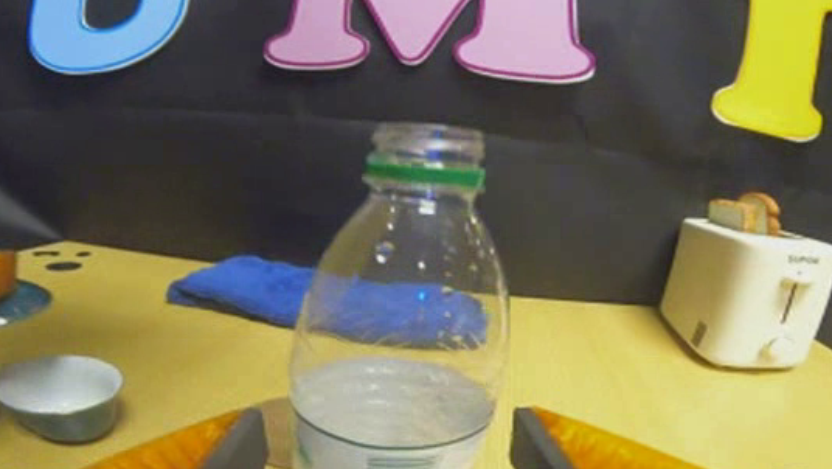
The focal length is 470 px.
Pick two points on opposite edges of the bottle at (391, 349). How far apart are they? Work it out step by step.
Actual size ≈ 6.6 cm
Edge pixels: (293, 346), (507, 353)
Apparent size = √((507 − 293)² + (353 − 346)²) = 214 px
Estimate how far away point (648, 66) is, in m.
0.445
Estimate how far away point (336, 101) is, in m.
0.525
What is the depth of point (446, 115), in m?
0.518
